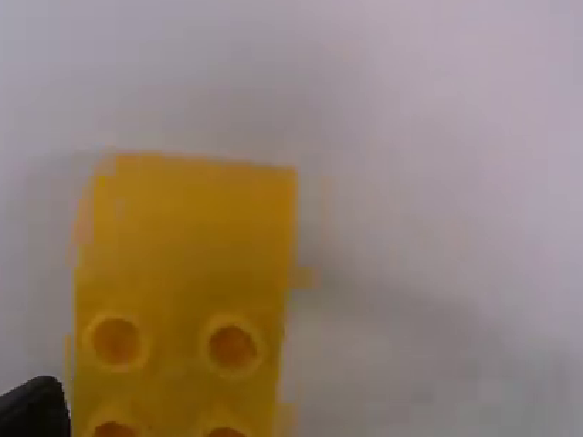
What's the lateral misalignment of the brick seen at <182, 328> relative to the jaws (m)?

left 0.023

